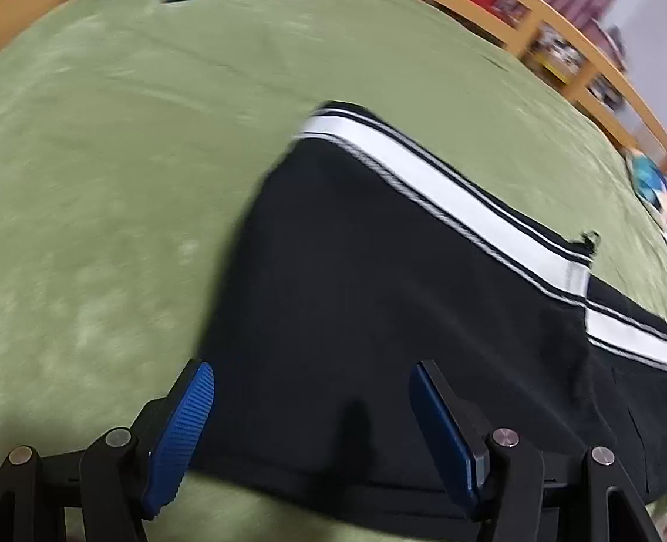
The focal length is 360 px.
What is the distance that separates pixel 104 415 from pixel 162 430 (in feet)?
0.28

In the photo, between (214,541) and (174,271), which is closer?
(214,541)

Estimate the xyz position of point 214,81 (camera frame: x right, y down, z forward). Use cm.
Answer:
(-10.7, -17.5, 28.8)

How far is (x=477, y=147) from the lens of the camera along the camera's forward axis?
42.2 cm

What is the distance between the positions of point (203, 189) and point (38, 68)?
229 mm

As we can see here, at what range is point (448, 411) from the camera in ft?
0.28

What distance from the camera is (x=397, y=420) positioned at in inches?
6.34

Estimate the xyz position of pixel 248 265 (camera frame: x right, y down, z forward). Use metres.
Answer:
(-0.041, -0.003, 0.173)

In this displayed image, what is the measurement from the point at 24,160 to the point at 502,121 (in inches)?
25.52

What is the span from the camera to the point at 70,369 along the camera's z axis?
0.428 ft

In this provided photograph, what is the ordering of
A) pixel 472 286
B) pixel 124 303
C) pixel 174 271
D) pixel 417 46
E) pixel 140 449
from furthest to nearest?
pixel 417 46, pixel 472 286, pixel 174 271, pixel 124 303, pixel 140 449

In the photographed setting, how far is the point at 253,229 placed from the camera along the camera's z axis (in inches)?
7.20

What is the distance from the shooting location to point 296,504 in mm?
139

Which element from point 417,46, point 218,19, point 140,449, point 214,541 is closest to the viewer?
point 140,449

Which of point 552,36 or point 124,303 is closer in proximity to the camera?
point 124,303

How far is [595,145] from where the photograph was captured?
85.5cm

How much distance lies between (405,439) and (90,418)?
0.479 feet

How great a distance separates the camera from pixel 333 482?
14.0 centimetres

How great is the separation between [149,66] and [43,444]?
0.32 meters

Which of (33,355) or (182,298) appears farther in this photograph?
(182,298)

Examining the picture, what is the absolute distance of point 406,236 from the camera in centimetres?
21.6

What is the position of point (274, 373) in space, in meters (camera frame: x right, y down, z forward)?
(-0.025, 0.045, 0.152)

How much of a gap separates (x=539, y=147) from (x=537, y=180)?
0.492ft
